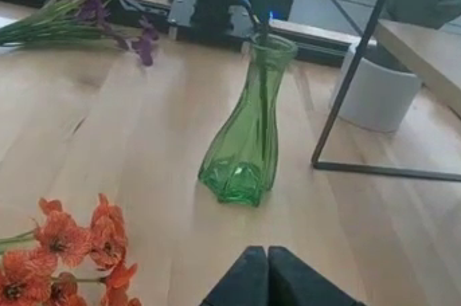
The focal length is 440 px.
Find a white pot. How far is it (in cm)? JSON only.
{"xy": [383, 89], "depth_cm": 49.2}
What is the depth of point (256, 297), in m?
0.077
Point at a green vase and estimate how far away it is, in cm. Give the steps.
Pixel: (239, 160)
Edges: (225, 201), (292, 41)
Size in pixels = sqrt((292 - 225)^2 + (201 - 41)^2) = 173 px
Real size: about 13.4 cm
Depth = focal length * real size / size in pixels = 440 * 13.4 / 173 = 34.1 cm
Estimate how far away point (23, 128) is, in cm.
38.3
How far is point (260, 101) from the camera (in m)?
0.332
